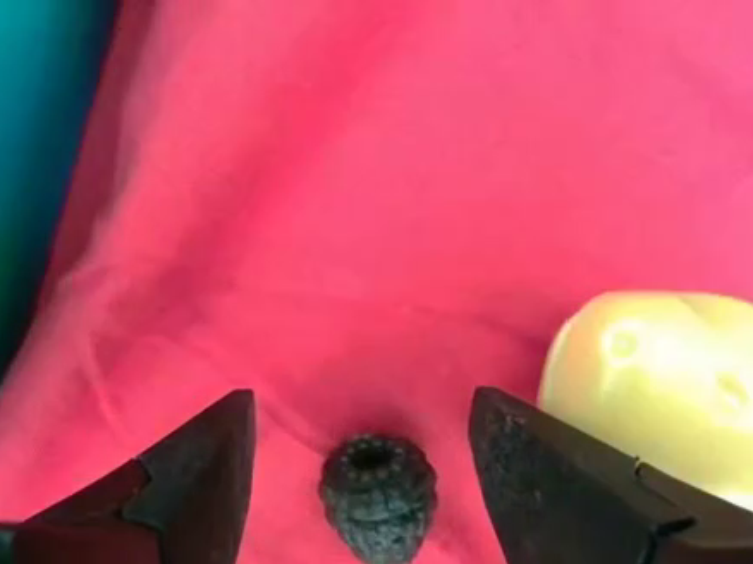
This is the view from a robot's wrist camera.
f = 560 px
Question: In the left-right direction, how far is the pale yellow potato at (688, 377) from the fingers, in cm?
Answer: 5.1 cm right, approximately.

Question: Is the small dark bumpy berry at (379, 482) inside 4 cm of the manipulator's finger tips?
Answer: yes

